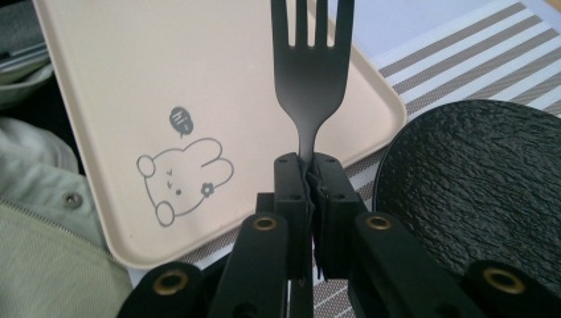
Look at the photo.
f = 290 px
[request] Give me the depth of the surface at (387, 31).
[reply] 30.9 centimetres
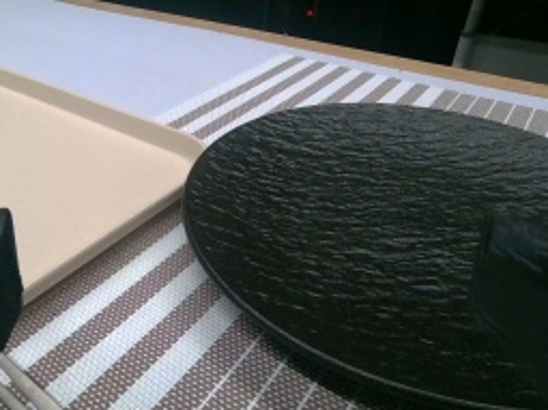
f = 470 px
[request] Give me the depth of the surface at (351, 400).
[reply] 15.9 centimetres
